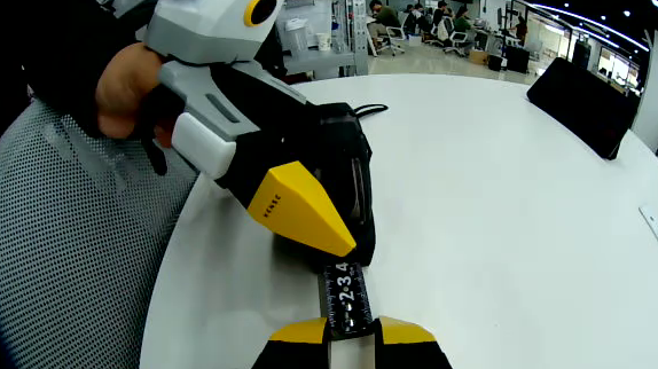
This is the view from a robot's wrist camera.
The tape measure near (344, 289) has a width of 2 cm.
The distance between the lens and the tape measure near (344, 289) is 12 cm.
